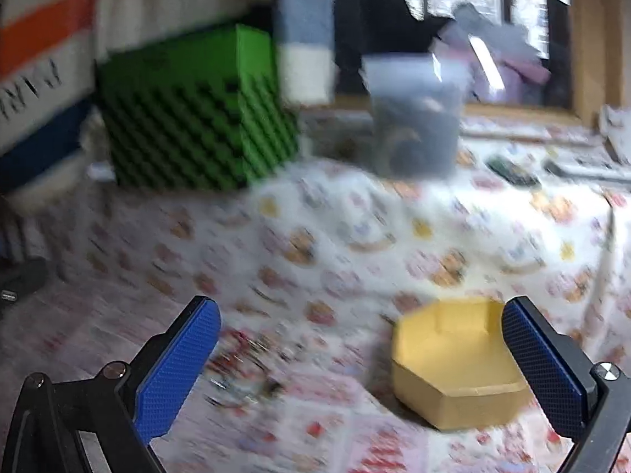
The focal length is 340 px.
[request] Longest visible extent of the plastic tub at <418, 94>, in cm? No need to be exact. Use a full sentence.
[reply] The object referred to as the plastic tub at <418, 94> is roughly 10 cm long.
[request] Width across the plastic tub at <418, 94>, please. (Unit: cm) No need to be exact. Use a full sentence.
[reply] The plastic tub at <418, 94> has a width of 7 cm.
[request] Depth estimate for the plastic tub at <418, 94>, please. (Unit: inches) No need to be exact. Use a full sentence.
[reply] In this image, the depth of the plastic tub at <418, 94> is roughly 10 in.
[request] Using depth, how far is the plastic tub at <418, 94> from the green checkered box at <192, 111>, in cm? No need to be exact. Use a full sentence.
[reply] The direct distance between the plastic tub at <418, 94> and the green checkered box at <192, 111> works out to 19 cm.
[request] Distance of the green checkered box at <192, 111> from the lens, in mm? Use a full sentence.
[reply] In camera coordinates, the green checkered box at <192, 111> has a depth of 247 mm.
